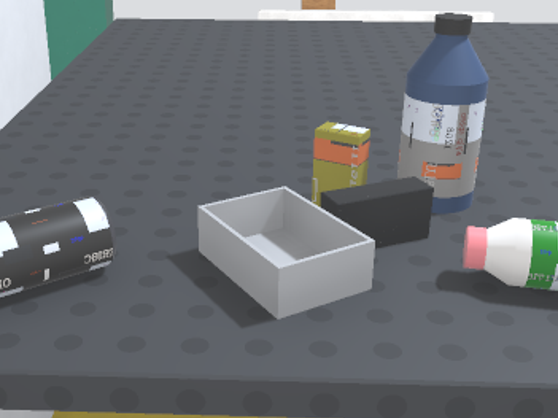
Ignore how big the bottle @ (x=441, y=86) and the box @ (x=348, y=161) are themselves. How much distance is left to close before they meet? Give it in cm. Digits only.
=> 4
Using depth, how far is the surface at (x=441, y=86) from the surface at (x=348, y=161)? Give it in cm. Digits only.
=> 10
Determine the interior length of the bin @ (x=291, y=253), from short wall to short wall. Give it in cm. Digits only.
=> 11
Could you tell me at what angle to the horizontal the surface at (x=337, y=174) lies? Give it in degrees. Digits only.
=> 90
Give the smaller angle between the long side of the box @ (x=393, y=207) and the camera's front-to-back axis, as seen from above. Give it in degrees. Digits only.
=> 64
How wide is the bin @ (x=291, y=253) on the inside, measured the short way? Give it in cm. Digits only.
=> 7
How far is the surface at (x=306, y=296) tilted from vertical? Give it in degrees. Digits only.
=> 0
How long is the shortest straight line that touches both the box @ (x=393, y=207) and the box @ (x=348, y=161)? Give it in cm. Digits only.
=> 3
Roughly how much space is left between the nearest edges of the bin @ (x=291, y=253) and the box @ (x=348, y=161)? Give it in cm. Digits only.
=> 4
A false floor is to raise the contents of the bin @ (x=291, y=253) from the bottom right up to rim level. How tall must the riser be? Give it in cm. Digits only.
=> 3
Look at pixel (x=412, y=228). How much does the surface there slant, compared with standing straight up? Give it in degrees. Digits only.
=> 0
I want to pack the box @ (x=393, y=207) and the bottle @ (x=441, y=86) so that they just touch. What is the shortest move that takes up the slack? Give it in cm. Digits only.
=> 3
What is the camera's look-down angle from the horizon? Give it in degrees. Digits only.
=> 24
